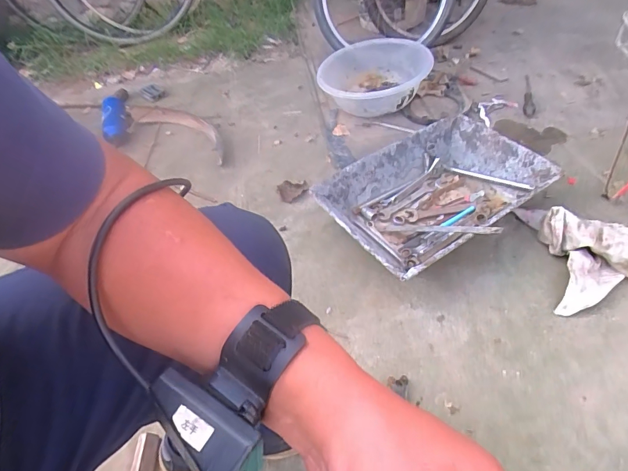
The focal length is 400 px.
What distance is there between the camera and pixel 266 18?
5.814 ft

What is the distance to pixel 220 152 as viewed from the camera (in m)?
1.14

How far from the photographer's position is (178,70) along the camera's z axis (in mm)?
1545

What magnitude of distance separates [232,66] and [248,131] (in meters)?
0.41

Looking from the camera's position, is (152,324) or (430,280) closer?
(152,324)

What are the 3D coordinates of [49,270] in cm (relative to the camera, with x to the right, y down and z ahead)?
(-18.0, 2.4, 27.2)

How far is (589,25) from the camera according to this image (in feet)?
4.03

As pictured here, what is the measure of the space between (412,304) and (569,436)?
316 millimetres

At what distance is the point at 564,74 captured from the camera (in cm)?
114.4

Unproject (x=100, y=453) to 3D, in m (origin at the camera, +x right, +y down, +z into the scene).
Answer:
(-0.171, 0.175, 0.321)

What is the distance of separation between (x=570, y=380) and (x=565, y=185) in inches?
18.57

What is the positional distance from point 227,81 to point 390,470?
1.52 m

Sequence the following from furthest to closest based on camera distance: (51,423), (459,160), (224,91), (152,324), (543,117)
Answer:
(224,91) > (543,117) > (459,160) > (51,423) > (152,324)

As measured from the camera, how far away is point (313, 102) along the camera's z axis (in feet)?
4.07

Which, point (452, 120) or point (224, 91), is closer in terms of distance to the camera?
point (452, 120)

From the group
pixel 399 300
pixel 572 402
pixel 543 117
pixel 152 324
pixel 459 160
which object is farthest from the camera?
pixel 543 117

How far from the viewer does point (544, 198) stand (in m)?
0.91

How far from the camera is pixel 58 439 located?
30.0cm

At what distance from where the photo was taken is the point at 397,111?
116.9 centimetres

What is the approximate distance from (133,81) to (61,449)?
1.52 meters

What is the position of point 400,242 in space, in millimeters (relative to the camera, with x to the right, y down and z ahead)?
(186, 14, 864)

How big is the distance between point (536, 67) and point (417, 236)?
0.83 metres
